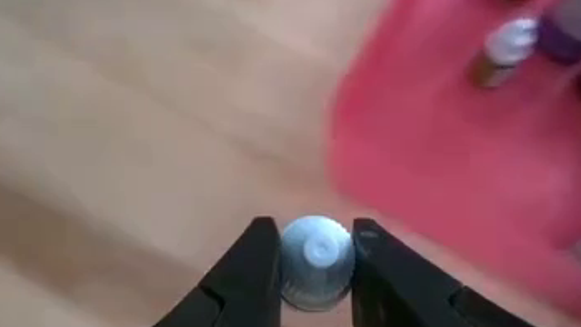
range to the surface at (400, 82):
0.306 m
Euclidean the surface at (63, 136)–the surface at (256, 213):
0.107 m
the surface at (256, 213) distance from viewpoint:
0.270 m
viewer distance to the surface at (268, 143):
0.284 m
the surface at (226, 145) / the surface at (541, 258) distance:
0.155 m
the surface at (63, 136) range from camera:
0.273 m
